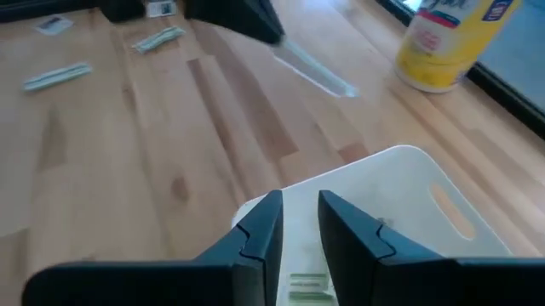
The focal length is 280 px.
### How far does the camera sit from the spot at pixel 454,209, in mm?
314 millimeters.

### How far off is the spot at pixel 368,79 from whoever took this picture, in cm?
43.5 centimeters.

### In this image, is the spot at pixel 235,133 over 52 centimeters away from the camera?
No.

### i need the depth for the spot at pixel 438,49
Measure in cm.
36.4 centimeters.

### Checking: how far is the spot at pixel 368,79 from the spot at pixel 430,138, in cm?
13.2 centimeters.

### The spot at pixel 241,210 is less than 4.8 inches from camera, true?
No.

